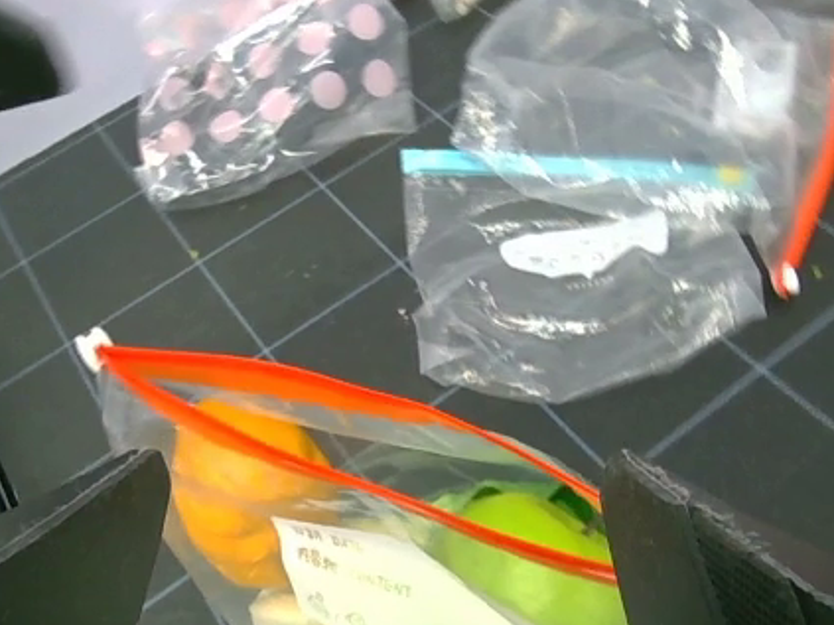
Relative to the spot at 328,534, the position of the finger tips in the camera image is higher.
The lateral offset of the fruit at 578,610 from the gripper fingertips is 56 millimetres to the right.
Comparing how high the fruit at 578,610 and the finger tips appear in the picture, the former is lower.
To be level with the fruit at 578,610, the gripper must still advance 10 millimetres.
